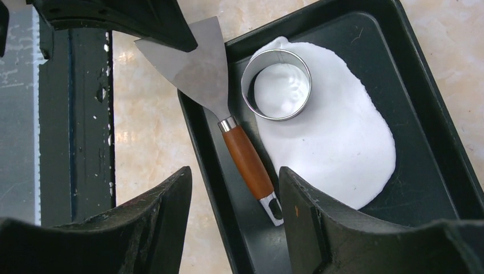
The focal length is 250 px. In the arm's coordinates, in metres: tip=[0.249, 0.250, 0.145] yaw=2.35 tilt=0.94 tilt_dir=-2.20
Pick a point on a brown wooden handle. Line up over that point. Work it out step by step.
Brown wooden handle: at (242, 151)
Going straight down, the gripper lands at: (260, 163)
Offset right in the picture ≈ -0.018 m
Offset up in the picture ≈ 0.013 m
Picture right, in the arm's axes = (cos(yaw), sin(yaw)) = (cos(2.35), sin(2.35)) = (-0.703, 0.711)
Picture up, in the arm's axes = (-sin(yaw), cos(yaw)) = (-0.711, -0.703)
Move = offset right × picture right + offset up × picture up = -0.018 × (-0.703, 0.711) + 0.013 × (-0.711, -0.703) = (0.003, -0.022) m
Goal = tip + move = (0.249, 0.250) + (0.003, -0.022) = (0.252, 0.228) m
Distance to move = √(0.003² + (-0.022)²) = 0.022 m
Lined up before the move (within 0.02 m)? 0.022 ≥ 0.02, so no
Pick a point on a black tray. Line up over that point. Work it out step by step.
Black tray: at (432, 190)
Going straight down, the gripper lands at: (260, 163)
Offset right in the picture ≈ 0.168 m
Offset up in the picture ≈ -0.025 m
Picture right, in the arm's axes = (cos(yaw), sin(yaw)) = (cos(2.35), sin(2.35)) = (-0.703, 0.711)
Picture up, in the arm's axes = (-sin(yaw), cos(yaw)) = (-0.711, -0.703)
Move = offset right × picture right + offset up × picture up = 0.168 × (-0.703, 0.711) + (-0.025) × (-0.711, -0.703) = (-0.100, 0.137) m
Goal = tip + move = (0.249, 0.250) + (-0.100, 0.137) = (0.149, 0.387) m
Distance to move = √((-0.100)² + 0.137²) = 0.170 m
Lined up before the move (within 0.02 m)? 0.170 ≥ 0.02, so no
